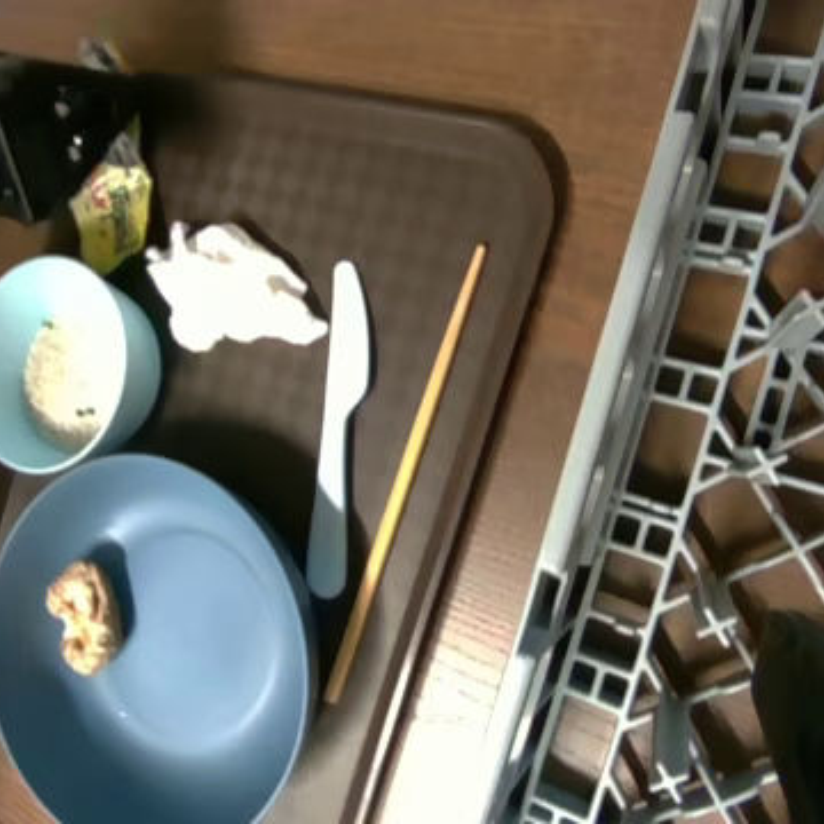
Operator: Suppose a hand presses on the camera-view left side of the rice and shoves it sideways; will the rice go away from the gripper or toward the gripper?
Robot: toward the gripper
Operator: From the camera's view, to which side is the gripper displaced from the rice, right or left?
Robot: right
